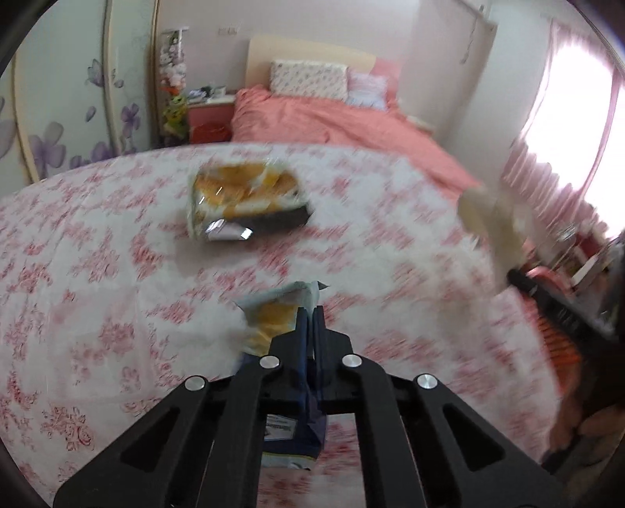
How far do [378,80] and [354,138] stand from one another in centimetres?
128.2

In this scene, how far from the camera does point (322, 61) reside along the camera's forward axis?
65.34 inches

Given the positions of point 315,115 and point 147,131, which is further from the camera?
point 147,131

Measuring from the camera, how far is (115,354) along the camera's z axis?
12.0cm

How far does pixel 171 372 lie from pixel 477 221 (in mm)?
271

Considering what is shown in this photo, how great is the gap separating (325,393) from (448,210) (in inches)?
14.10

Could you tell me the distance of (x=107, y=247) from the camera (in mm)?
178

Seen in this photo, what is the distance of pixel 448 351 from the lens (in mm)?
170

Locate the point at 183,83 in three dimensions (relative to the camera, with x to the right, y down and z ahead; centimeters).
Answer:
(-111.9, -151.0, 148.7)

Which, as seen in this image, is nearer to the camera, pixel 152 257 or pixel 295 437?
pixel 295 437

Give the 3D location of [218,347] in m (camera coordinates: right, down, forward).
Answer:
(-0.063, 0.063, 0.147)

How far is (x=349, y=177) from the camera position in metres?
0.332

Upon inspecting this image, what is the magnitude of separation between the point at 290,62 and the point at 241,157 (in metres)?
1.929

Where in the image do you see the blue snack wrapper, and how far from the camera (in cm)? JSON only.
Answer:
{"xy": [295, 434], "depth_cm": 7.7}

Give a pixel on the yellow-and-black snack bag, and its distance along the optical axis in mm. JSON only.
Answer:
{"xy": [246, 203], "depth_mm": 206}

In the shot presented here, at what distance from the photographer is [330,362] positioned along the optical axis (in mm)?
75

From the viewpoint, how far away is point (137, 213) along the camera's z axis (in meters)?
0.217

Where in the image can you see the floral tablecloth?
[98,254]

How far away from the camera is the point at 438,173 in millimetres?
1117

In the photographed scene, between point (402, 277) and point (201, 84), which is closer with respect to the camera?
point (402, 277)
